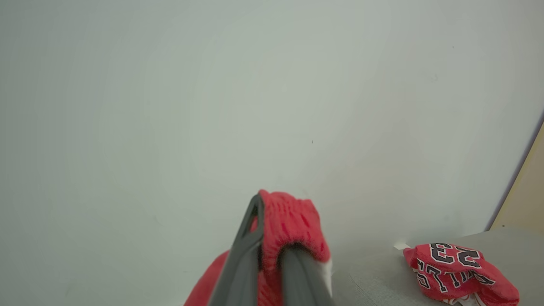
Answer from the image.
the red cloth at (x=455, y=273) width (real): 103 mm
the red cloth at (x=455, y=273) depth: 454 mm
